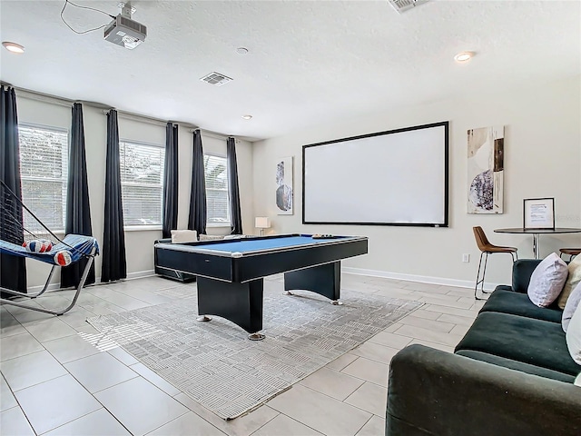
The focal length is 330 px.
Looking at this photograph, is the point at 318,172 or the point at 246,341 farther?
the point at 318,172

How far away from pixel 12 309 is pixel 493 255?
6.14 meters

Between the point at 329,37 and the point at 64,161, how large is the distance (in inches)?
166

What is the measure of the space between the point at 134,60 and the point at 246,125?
2.86m

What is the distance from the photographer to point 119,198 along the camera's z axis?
5234 mm

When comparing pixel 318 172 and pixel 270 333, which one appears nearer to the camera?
pixel 270 333

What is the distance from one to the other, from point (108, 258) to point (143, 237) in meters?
0.70

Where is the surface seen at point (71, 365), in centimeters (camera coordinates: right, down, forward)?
(-158, 107, 238)

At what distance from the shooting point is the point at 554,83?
13.6 ft

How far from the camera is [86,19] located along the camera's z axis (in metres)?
2.78

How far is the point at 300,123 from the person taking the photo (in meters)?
6.13

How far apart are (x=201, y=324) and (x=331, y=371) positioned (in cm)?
147

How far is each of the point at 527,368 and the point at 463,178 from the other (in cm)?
393

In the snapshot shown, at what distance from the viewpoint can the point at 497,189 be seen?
451 centimetres

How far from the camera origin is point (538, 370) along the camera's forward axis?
1345 millimetres

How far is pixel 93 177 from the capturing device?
5074 millimetres

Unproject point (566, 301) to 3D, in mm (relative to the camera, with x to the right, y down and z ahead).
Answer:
(1711, 514, 2039)

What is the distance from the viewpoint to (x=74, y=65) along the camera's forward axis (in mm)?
3643

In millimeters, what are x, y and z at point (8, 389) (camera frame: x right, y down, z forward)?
(-1763, 1070, 2061)

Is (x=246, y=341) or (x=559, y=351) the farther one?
(x=246, y=341)

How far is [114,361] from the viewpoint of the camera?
2449 mm

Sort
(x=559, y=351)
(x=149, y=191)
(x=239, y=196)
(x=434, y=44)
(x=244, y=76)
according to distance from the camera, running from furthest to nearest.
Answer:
1. (x=239, y=196)
2. (x=149, y=191)
3. (x=244, y=76)
4. (x=434, y=44)
5. (x=559, y=351)

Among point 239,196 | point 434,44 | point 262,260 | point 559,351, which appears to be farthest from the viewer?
point 239,196
